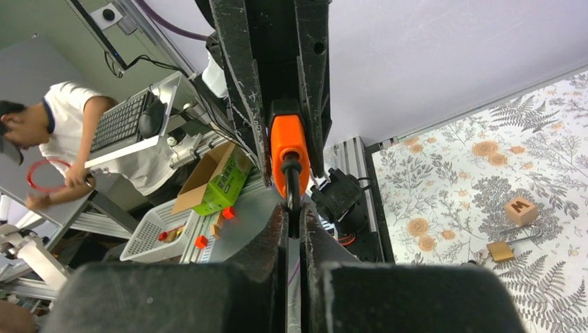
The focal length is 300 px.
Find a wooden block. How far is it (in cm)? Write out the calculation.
Pixel: (521, 211)
Endpoints: (512, 220), (530, 202)
Span in the image = sqrt((530 - 512)^2 + (220 - 202)^2) = 25 px
Actual span: about 3.8 cm
Depth = focal length * actual span / span in the image = 300 * 3.8 / 25 = 45.6 cm
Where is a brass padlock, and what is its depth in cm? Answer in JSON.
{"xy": [498, 248], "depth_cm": 45.1}
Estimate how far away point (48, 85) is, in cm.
203.3
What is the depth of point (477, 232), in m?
0.495
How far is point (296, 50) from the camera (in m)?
0.211
